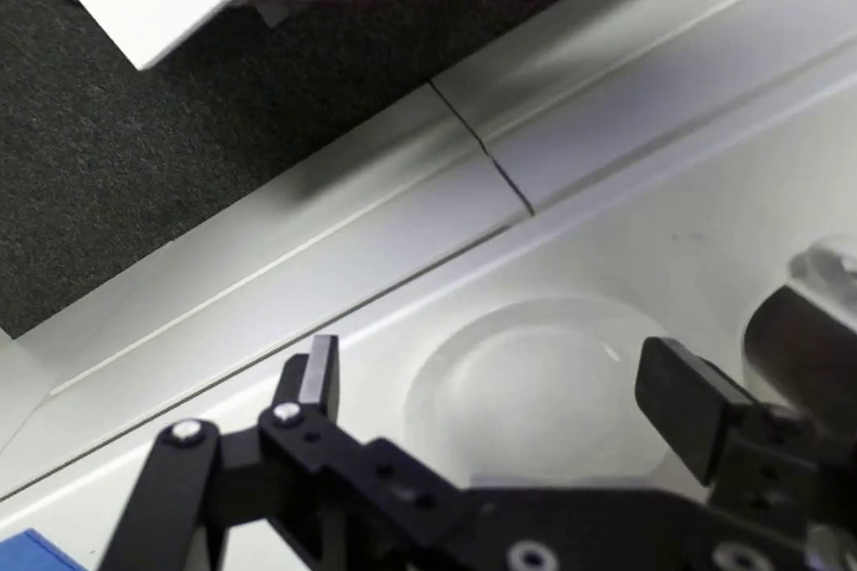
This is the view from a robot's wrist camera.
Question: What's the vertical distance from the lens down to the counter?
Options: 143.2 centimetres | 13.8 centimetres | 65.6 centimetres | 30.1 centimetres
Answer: 30.1 centimetres

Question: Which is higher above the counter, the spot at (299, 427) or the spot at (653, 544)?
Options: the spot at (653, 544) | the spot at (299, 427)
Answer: the spot at (653, 544)

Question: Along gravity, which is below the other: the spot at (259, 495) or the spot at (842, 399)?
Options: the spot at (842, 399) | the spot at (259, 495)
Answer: the spot at (842, 399)

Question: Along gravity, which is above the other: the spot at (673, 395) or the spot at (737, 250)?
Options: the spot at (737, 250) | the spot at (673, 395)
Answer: the spot at (673, 395)

